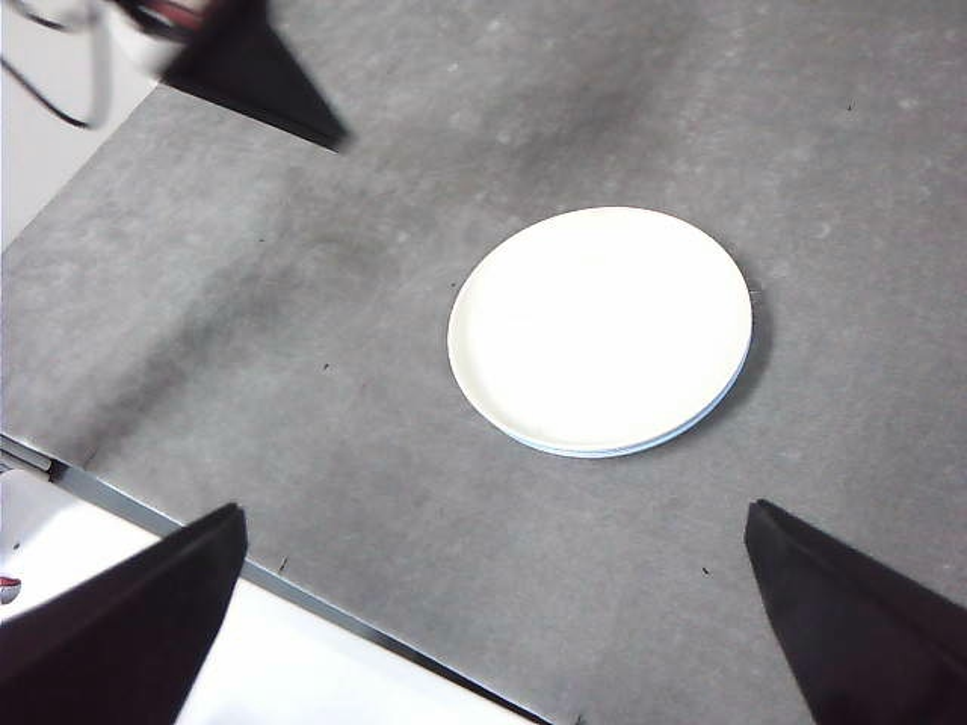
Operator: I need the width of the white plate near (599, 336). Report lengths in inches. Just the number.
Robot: 8.2
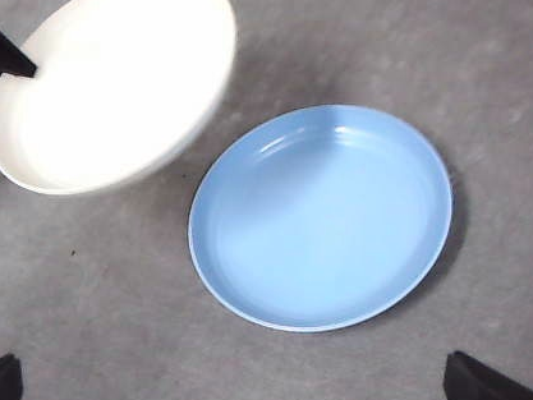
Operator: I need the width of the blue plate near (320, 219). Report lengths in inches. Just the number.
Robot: 7.9
